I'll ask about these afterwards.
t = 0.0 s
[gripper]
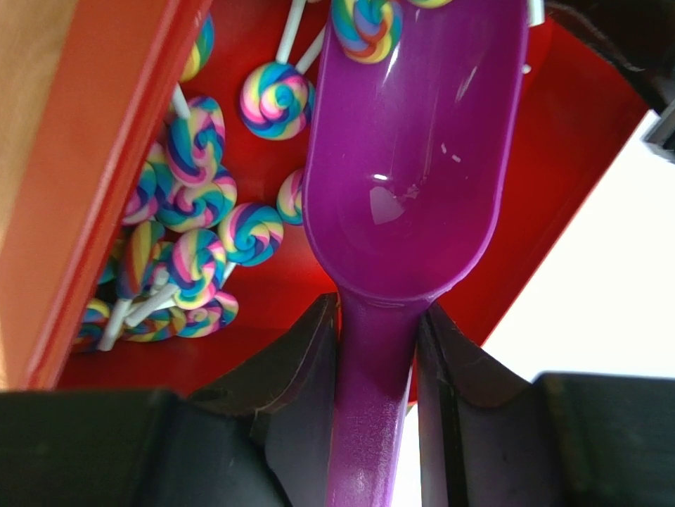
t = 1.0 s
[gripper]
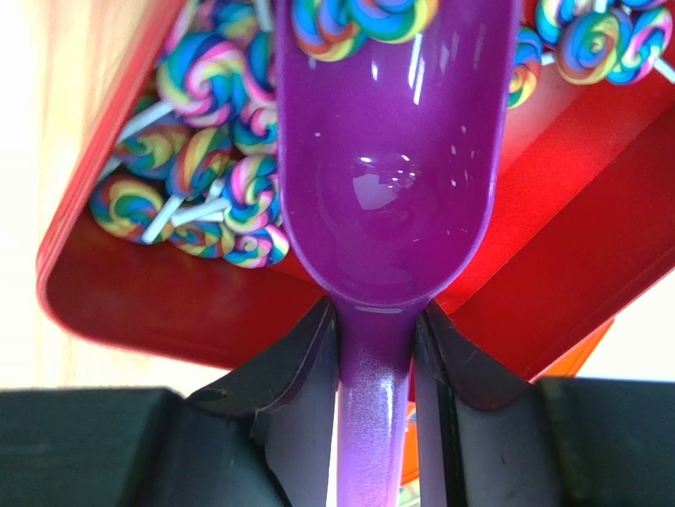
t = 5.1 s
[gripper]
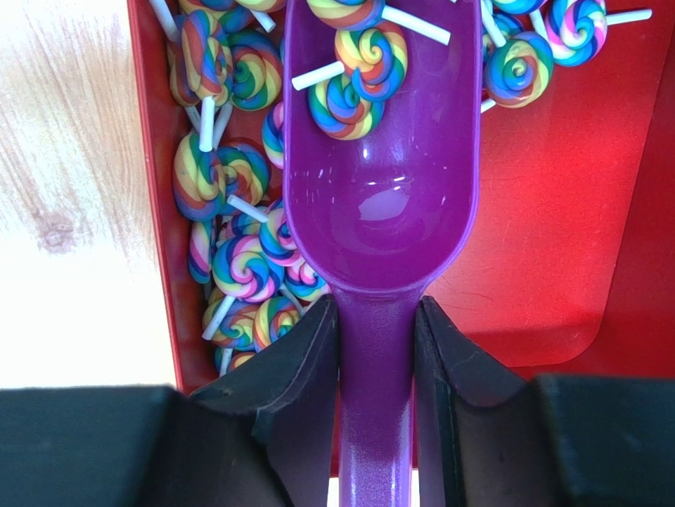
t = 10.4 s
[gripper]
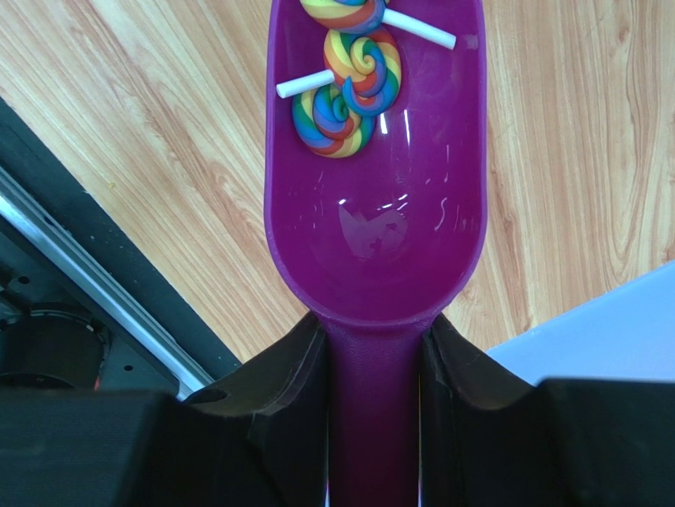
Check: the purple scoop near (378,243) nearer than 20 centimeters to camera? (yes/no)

yes

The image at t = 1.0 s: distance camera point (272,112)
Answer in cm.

16.6 centimeters

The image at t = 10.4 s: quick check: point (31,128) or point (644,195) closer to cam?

point (31,128)

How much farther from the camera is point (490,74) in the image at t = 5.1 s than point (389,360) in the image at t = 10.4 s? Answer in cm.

4.9 centimeters

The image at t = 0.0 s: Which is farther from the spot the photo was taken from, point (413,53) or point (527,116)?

point (527,116)

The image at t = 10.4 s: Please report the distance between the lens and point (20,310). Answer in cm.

31.6 centimeters

